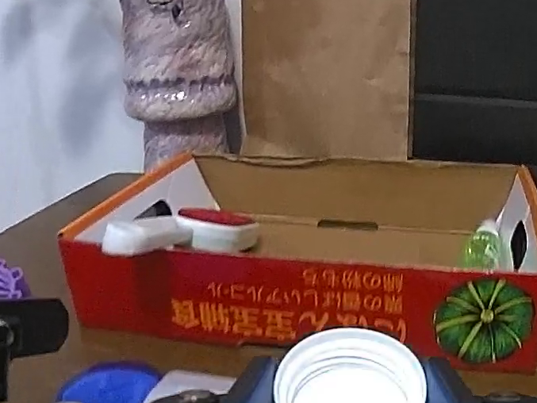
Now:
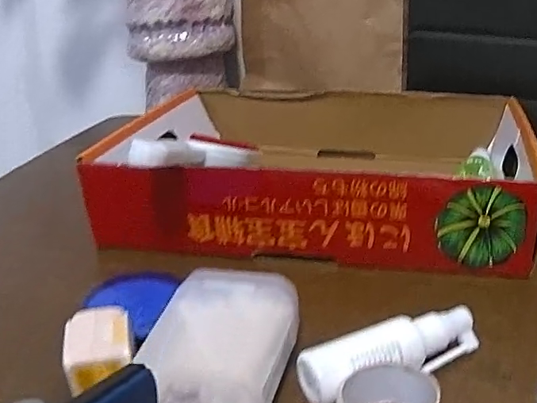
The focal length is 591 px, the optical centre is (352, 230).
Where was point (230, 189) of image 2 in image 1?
[214, 276]
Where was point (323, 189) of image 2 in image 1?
[312, 279]
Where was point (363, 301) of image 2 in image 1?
hidden
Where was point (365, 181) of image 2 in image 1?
[358, 272]
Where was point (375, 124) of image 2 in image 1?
[378, 192]
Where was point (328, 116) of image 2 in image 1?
[329, 183]
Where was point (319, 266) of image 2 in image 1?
hidden
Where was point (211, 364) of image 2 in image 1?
out of view
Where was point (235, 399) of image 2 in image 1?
out of view
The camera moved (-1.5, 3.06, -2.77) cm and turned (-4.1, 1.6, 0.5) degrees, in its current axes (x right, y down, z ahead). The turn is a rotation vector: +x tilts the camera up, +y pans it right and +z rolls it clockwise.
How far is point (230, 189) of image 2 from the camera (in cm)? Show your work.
Match in image 1: (214, 276)
Lens distortion: small
Corrected for the turn = (214, 276) rotated by (4.1, -1.6, -0.5) degrees = (197, 235)
Parallax in y = 235 − 189 = 46 px
Pixels from centre = 235 − 230 = 5 px
Depth = (focal length × move down − pixels from centre × move ahead) / parallax = (591 × 3.06 − 5 × (-2.77)) / 46 = (1808.46 − (-13.85)) / 46 = 1822.31 / 46 = 39.6 cm
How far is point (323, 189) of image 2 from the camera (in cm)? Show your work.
Match in image 1: (312, 279)
Lens distortion: small
Corrected for the turn = (312, 279) rotated by (4.1, -1.6, -0.5) degrees = (296, 237)
Parallax in y = 237 − 189 = 48 px
Pixels from centre = 237 − 230 = 7 px
Depth = (focal length × move down − pixels from centre × move ahead) / parallax = (591 × 3.06 − 7 × (-2.77)) / 48 = (1808.46 − (-19.39)) / 48 = 1827.85 / 48 = 38.1 cm
